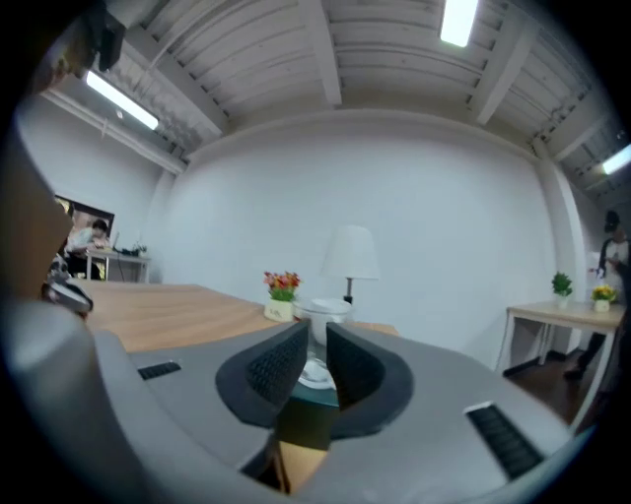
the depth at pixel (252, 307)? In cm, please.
64.9 cm.
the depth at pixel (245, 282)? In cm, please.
134.5 cm.
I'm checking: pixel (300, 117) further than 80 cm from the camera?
Yes.
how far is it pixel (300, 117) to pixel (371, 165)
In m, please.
1.056 m.
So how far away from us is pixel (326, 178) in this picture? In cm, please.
126.3 cm.
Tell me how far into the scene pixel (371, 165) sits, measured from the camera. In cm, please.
117.1 cm.
